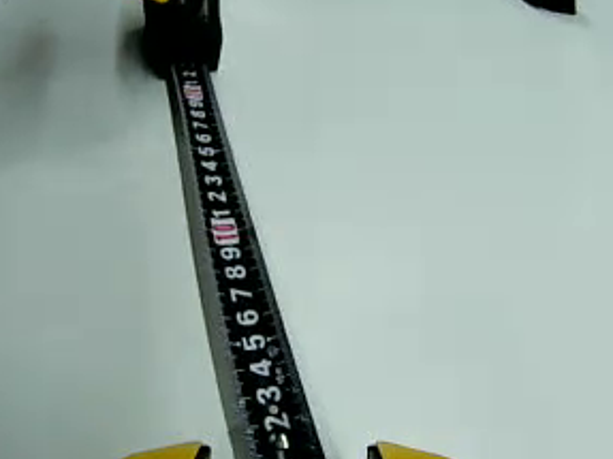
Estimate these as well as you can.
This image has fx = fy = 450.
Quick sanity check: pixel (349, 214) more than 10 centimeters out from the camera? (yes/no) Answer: Yes.
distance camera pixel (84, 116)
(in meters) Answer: 0.23 meters.
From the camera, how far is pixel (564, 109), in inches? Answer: 11 inches.
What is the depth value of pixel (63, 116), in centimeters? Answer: 23 centimeters.
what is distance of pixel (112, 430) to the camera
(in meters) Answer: 0.14 meters.
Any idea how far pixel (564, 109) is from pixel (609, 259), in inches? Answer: 5 inches.
